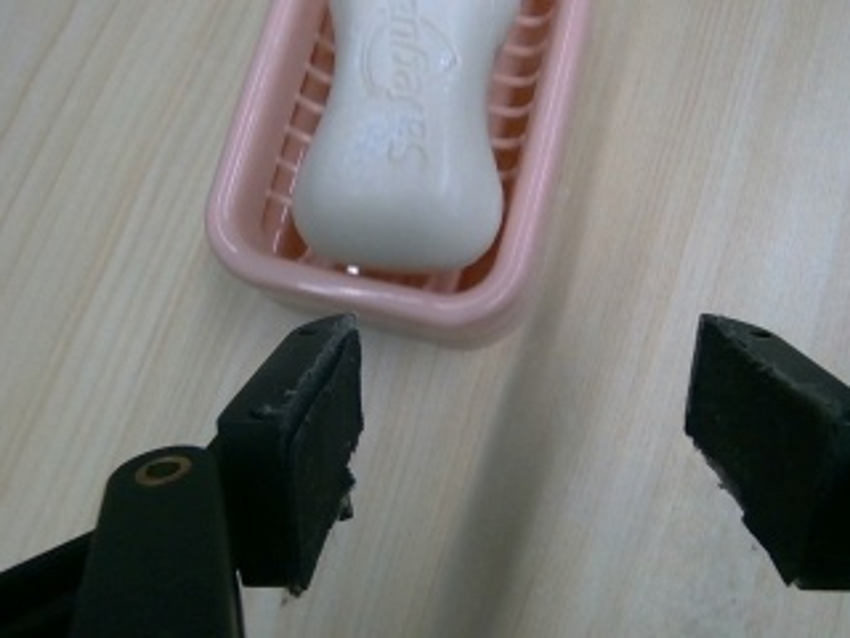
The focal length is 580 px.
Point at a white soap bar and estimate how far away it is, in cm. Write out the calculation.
Position in the image: (399, 190)
Edges: (319, 125), (488, 138)
Span in the image = sqrt((488 - 319)**2 + (138 - 125)**2) = 169 px
Actual span ~ 4.0 cm
Depth = focal length * actual span / span in the image = 580 * 4.0 / 169 = 13.7 cm
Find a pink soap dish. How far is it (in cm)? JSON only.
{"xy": [458, 307], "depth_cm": 13.9}
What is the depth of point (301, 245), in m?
0.17
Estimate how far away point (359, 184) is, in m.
0.13
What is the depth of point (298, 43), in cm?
16.2
